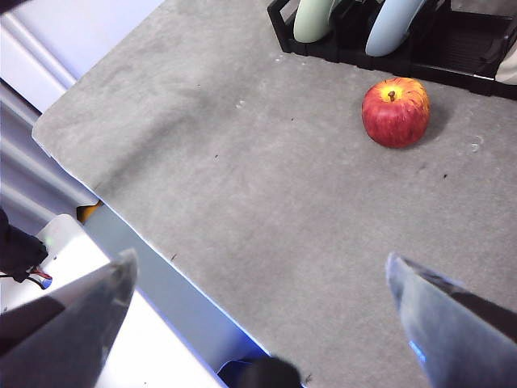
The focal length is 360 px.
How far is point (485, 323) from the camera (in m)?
0.086
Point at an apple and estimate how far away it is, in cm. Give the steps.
Position in the image: (396, 104)
Endpoints: (395, 78), (395, 147)
Span in the image = 147 - 78 = 69 px
True span ≈ 7.5 cm
Depth = focal length * true span / span in the image = 360 * 7.5 / 69 = 39.1 cm
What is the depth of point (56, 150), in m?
0.680
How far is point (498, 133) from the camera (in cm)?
39.3
